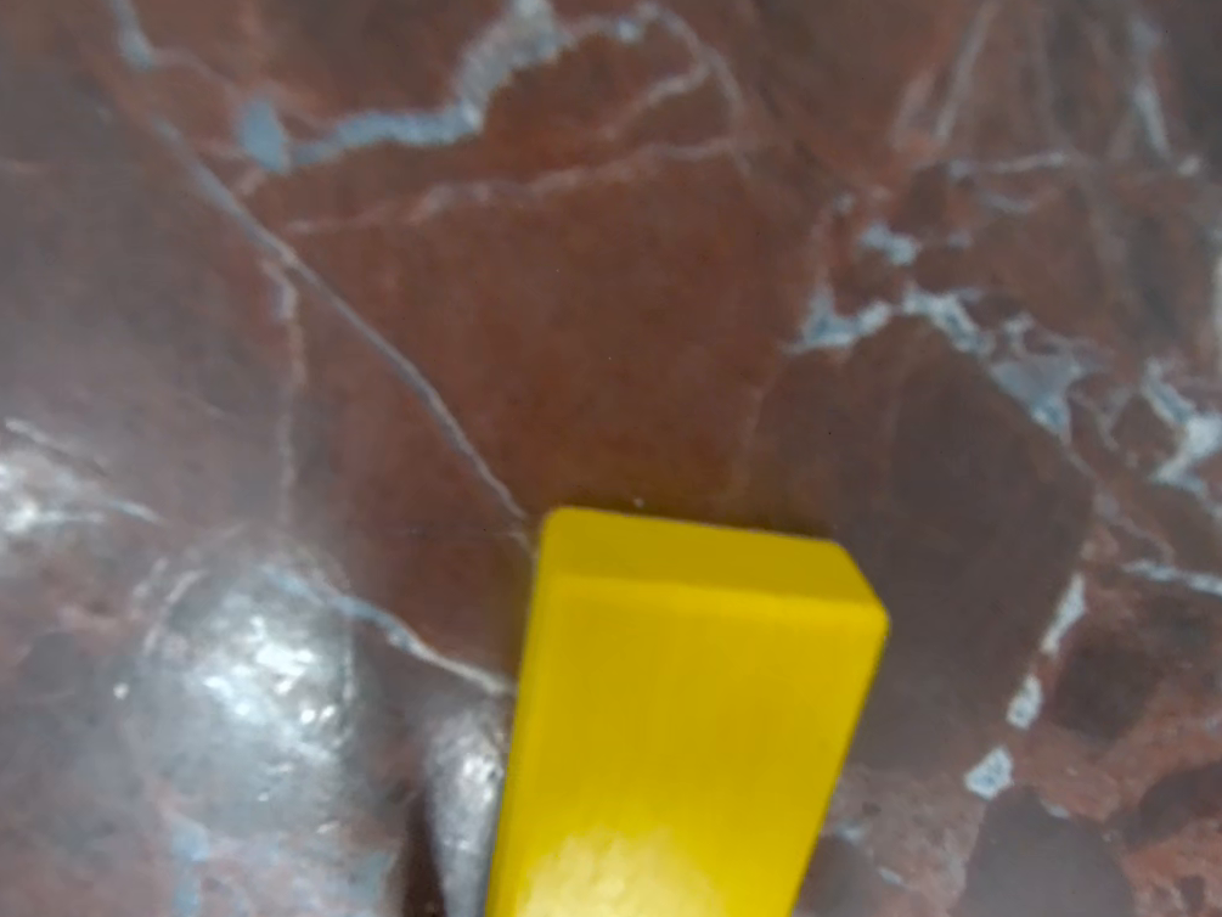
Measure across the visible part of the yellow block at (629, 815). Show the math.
Physical size ≈ 2.8 cm
Edges: (503, 797), (813, 842)
Size in pixels = √((813 - 503)² + (842 - 797)²) = 313 px
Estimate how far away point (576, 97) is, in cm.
6.3
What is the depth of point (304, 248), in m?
0.065
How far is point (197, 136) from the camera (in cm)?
6.1
